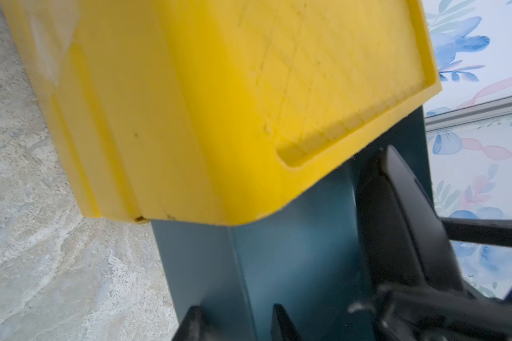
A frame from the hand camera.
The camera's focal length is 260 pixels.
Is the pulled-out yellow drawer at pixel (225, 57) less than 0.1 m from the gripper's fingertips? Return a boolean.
True
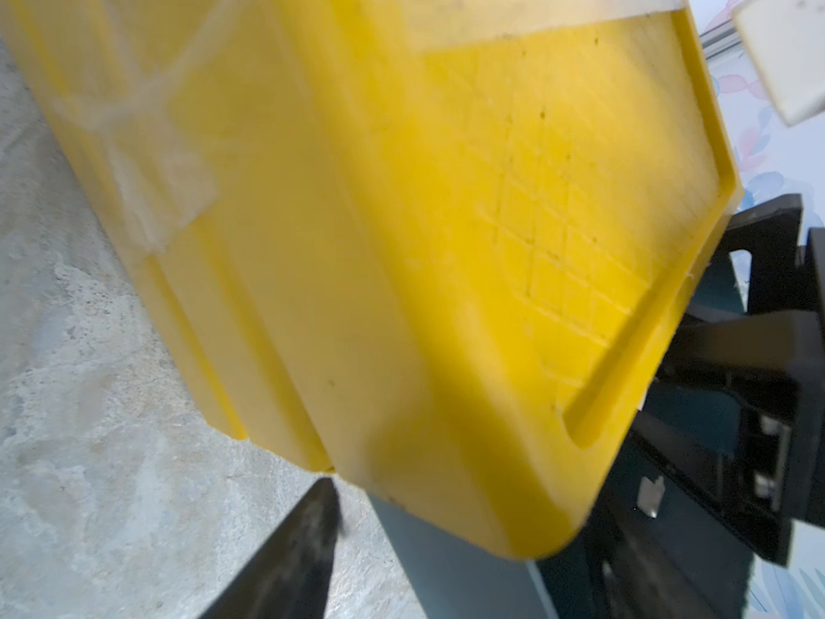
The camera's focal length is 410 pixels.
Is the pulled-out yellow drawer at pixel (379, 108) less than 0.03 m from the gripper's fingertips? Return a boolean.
False
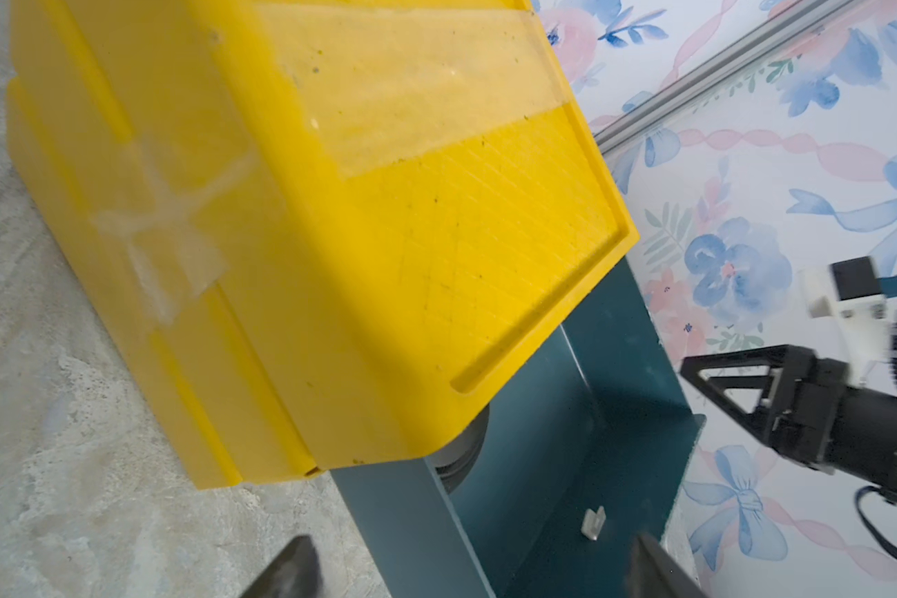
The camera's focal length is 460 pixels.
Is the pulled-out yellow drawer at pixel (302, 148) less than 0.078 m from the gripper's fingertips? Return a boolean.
False
